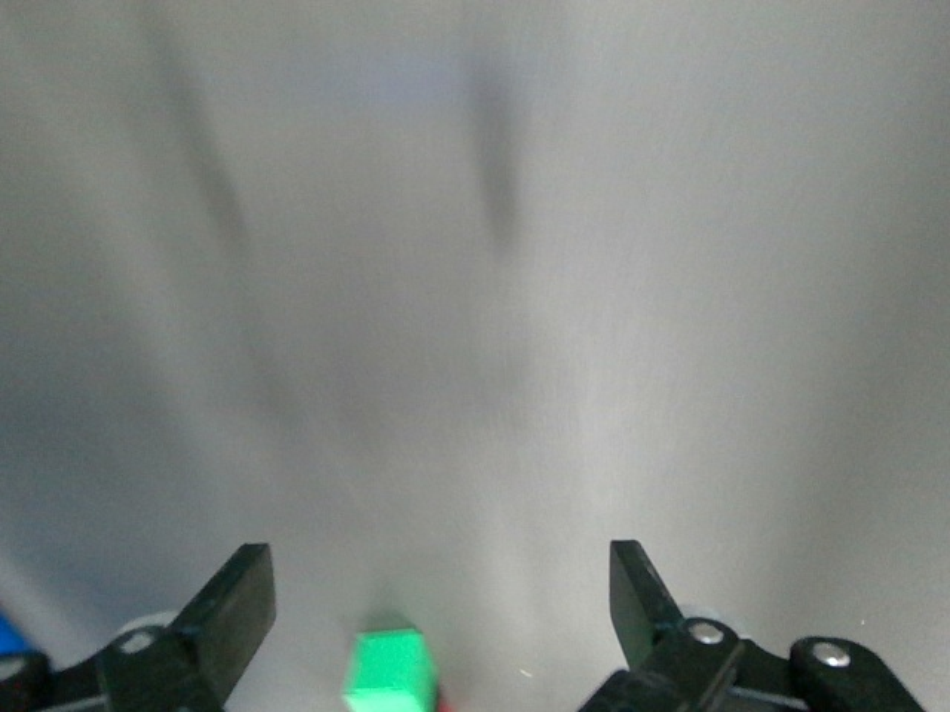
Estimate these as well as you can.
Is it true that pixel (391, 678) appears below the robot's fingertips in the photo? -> Yes.
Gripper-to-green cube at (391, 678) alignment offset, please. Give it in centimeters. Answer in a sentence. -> Translate 3.6 cm left and 11.6 cm down.
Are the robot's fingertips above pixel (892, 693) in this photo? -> Yes.
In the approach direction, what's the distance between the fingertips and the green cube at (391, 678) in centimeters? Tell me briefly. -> Around 12.7 cm to go.
